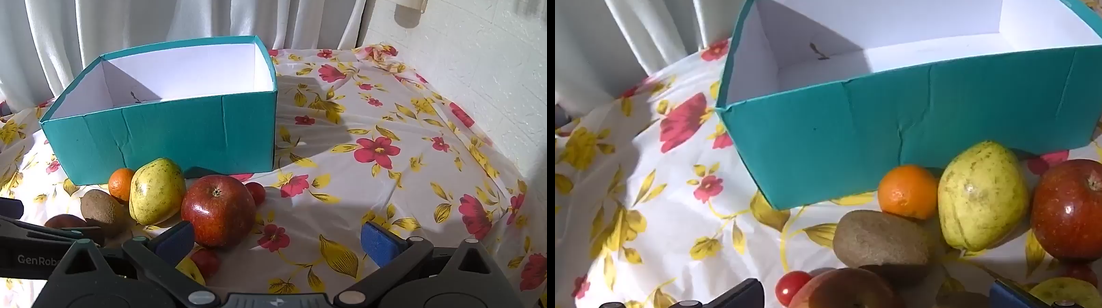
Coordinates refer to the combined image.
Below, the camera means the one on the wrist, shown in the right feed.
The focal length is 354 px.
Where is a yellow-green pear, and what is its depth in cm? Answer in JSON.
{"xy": [983, 201], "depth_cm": 20.3}
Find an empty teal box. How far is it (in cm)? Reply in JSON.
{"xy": [922, 112], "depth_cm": 21.4}
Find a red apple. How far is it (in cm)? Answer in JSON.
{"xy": [1078, 209], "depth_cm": 19.0}
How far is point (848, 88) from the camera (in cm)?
18.9
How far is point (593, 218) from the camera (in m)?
0.29
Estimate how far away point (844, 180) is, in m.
0.26
